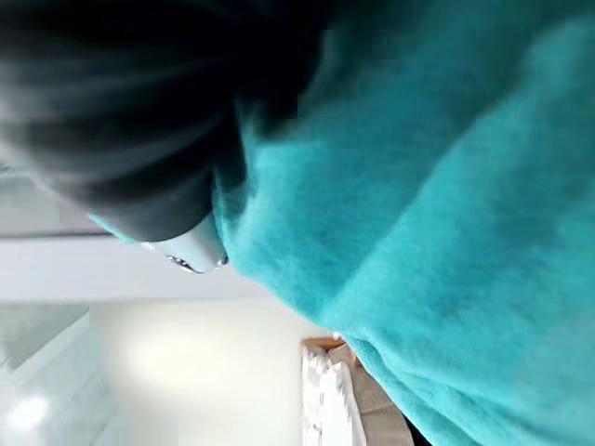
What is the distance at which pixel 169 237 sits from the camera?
8.2 centimetres

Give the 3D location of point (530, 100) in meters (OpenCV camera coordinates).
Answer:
(0.038, -0.021, 0.043)

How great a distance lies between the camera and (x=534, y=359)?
0.174 feet

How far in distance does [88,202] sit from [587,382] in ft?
0.353

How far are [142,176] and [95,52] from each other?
26 millimetres

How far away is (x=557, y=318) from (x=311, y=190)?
51 mm

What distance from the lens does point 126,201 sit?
6.8 cm

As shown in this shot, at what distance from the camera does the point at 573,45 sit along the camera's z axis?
39 mm

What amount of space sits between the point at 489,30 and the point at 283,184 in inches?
1.71

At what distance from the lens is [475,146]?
0.049 meters

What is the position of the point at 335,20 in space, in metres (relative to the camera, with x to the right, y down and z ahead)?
(0.008, -0.038, 0.050)

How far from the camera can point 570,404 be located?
5.1cm

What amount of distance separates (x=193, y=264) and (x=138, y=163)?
46 mm

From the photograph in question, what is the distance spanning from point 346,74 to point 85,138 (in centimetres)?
5.1

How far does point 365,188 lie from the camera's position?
60 mm

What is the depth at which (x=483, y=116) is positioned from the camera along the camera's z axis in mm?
48

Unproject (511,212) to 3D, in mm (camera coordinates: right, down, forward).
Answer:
(39, -4, 49)

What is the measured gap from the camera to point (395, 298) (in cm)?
6.3
